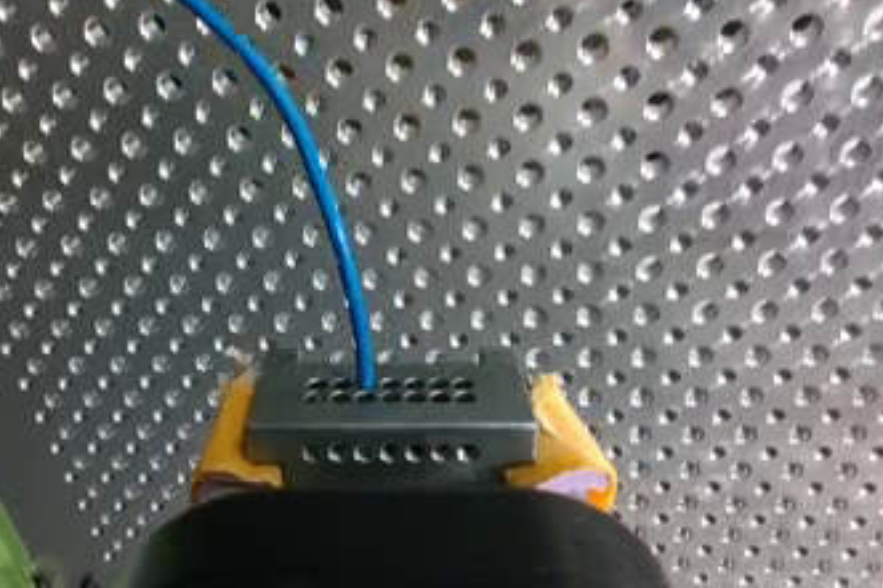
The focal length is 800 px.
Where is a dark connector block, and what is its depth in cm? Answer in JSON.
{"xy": [394, 413], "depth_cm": 11.4}
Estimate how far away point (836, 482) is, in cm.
32.8
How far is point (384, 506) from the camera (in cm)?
8.3
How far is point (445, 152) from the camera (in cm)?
27.6
